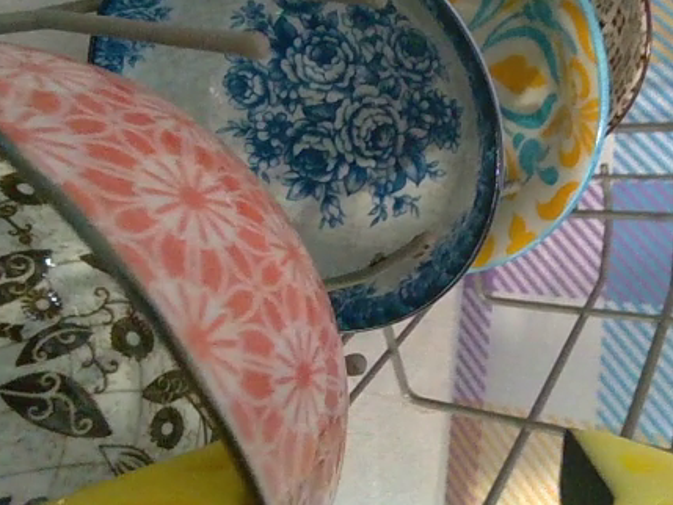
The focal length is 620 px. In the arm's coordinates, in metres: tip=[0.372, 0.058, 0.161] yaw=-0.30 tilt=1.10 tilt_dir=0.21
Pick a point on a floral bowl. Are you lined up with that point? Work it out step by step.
Floral bowl: pixel (364, 123)
Spot straight below the gripper: (6, 372)
Offset right in the picture ≈ 0.085 m
Offset up in the picture ≈ 0.070 m
Picture right, in the arm's axes = (cos(yaw), sin(yaw)) = (cos(-0.30), sin(-0.30)) = (0.955, -0.296)
Picture up, in the arm's axes = (-sin(yaw), cos(yaw)) = (0.296, 0.955)
Move = offset right × picture right + offset up × picture up = 0.085 × (0.955, -0.296) + 0.070 × (0.296, 0.955) = (0.102, 0.042) m
Target = tip + move = (0.372, 0.058) + (0.102, 0.042) = (0.474, 0.100) m
Length of the move = √(0.102² + 0.042²) = 0.110 m
Lined up (within 0.02 m)? 0.110 ≥ 0.02, so no
